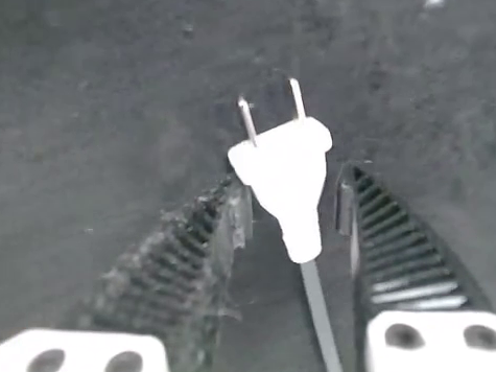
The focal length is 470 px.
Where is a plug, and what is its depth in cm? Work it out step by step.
Position in the image: (280, 162)
Endpoints: (253, 193), (331, 144)
Apparent span = √((331 − 253)² + (193 − 144)²) = 92 px
Physical span ≈ 2.3 cm
Depth = focal length × physical span ÷ apparent span = 470 × 2.3 ÷ 92 = 11.8 cm
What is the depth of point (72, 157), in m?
0.108
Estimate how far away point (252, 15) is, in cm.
10.7
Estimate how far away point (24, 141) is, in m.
0.104
